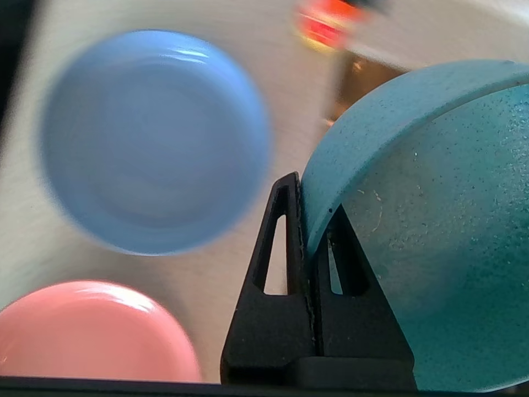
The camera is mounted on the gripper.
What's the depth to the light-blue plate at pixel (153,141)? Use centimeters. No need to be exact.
34
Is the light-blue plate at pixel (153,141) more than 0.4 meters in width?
no
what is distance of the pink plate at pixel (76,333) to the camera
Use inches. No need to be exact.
13
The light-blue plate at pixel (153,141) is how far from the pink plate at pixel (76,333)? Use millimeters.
192
